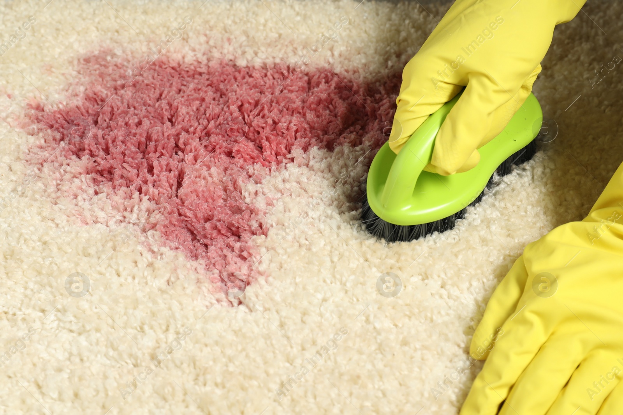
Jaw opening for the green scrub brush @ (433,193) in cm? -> Approximately 6.8 cm.
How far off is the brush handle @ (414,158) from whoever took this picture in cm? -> Approximately 53.5 cm.
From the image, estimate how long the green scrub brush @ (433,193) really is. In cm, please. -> Approximately 14.4 cm.
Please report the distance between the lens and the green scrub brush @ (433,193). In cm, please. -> Approximately 57.8 cm.
